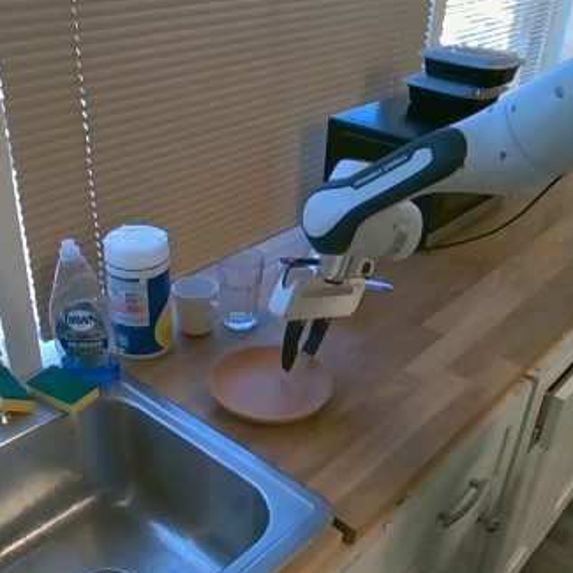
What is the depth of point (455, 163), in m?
0.81
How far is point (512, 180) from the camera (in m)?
0.81
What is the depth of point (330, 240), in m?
0.94
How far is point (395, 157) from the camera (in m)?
0.86
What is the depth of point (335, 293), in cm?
113.3
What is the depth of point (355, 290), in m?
1.16
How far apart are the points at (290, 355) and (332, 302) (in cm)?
10.8
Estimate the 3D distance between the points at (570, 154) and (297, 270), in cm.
40.5
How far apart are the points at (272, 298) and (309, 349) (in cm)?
15.5
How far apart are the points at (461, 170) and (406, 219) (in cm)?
16.2
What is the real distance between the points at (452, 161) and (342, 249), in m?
0.19
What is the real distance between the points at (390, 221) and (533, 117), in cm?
23.8
